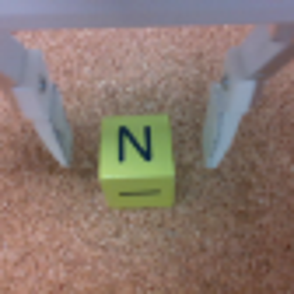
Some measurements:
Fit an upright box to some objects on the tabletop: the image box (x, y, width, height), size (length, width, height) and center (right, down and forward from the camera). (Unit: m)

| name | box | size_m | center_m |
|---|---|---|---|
| yellow-green cube | [98, 116, 77, 90] | [0.034, 0.034, 0.037] | [-0.004, 0.009, 0.184] |

